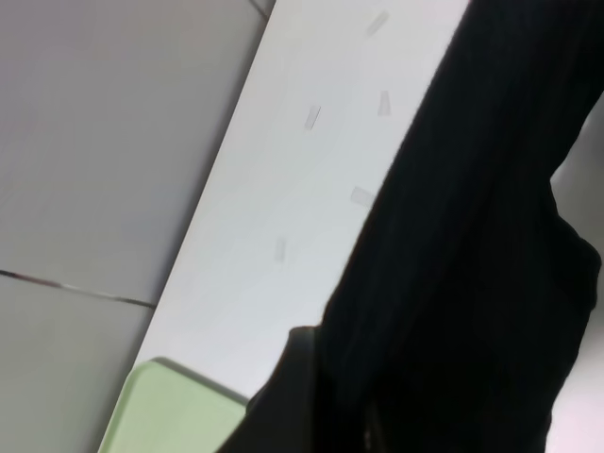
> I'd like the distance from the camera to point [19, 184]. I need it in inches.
Somewhere near 22.1 in.
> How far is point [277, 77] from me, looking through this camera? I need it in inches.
Point [277, 77] sits about 28.7 in away.
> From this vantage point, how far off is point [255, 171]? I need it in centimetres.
70.7 cm.
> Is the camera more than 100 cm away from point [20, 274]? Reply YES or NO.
NO.
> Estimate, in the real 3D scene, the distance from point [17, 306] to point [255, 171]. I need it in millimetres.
It's about 300 mm.
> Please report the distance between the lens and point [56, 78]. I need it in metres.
Approximately 0.556 m.
